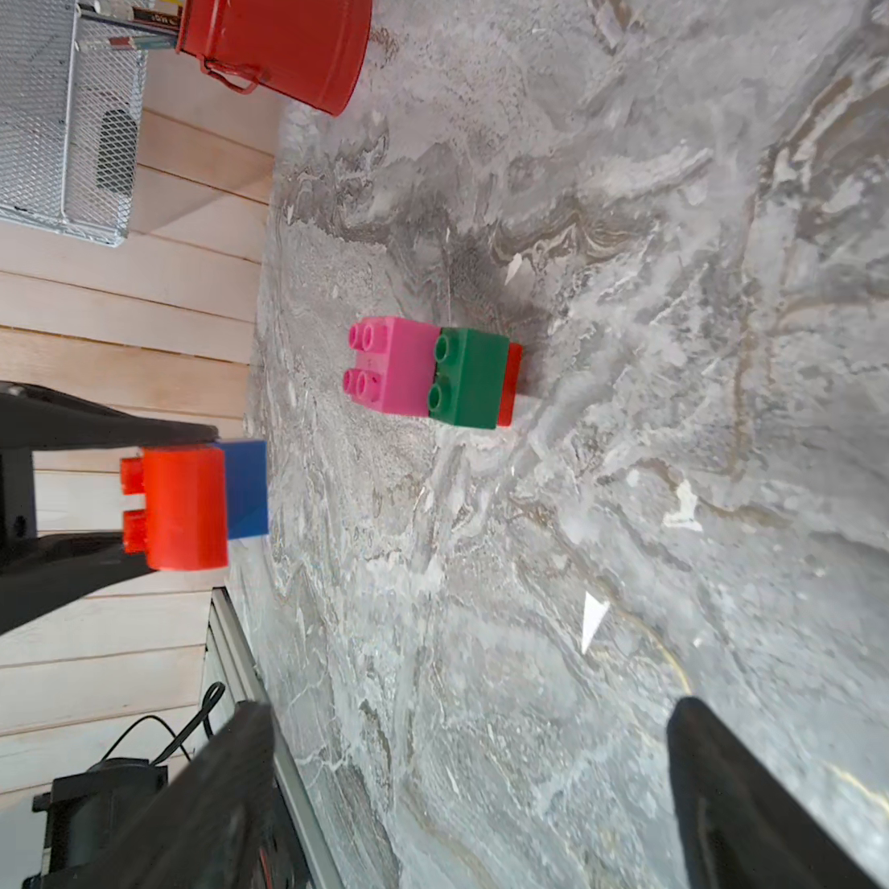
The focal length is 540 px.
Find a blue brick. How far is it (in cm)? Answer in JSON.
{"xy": [244, 487], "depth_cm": 17.5}
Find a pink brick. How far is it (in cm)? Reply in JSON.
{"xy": [394, 366], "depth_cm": 19.1}
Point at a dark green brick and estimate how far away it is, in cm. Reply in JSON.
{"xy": [472, 379], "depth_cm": 19.4}
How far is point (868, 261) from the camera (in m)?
0.121
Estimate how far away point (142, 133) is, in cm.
55.5
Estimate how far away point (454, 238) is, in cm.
26.9
